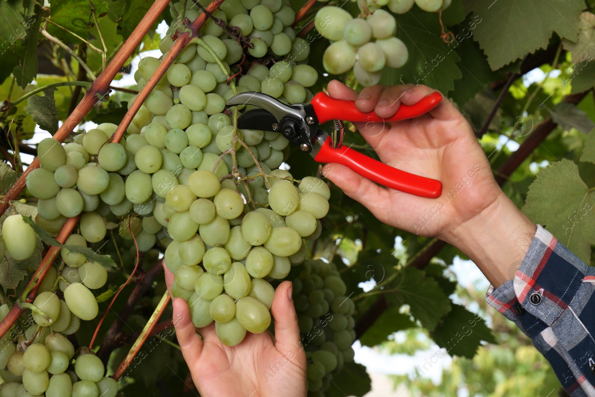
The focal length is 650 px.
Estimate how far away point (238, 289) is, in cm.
51.3
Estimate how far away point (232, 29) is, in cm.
56.3
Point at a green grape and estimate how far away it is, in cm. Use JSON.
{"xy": [81, 301], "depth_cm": 52.3}
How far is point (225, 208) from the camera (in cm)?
50.9
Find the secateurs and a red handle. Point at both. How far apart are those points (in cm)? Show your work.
Secateurs: pixel (331, 146), depth: about 59.3 cm
Red handle: pixel (354, 115), depth: about 58.1 cm
Offset across the image: about 3.3 cm
Depth offset = 59.3 - 58.1 = 1.2 cm
Total distance = sqrt(offset across the image^2 + depth offset^2) = sqrt(3.3^2 + 1.2^2) = 3.5 cm
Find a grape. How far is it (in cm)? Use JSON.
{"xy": [252, 315], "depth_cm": 50.8}
